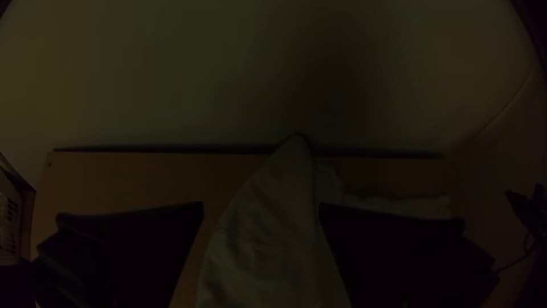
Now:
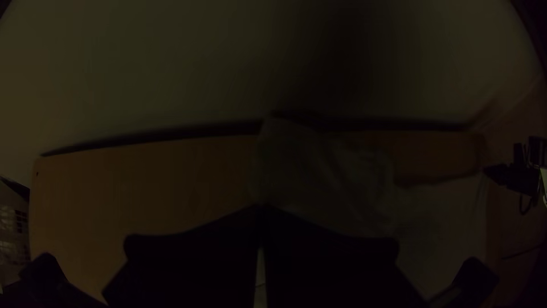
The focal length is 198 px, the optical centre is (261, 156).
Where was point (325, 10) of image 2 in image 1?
[285, 71]
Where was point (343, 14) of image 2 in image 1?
[297, 73]
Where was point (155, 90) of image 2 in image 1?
[167, 115]
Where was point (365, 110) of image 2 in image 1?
[322, 141]
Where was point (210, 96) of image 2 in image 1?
[205, 124]
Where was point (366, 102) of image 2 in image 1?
[322, 135]
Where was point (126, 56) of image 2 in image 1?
[152, 88]
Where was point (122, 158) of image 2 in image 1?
[131, 163]
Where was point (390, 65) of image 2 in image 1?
[338, 106]
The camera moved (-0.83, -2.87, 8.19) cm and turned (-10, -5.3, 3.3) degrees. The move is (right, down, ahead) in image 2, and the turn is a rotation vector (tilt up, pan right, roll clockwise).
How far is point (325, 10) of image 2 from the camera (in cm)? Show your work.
Same point in image 1: (285, 71)
Lens distortion: too large to triangulate
Depth by eye ≈ 11.5 cm
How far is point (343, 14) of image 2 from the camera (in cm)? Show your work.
Same point in image 1: (297, 73)
Lens distortion: too large to triangulate
Depth by eye ≈ 11.8 cm
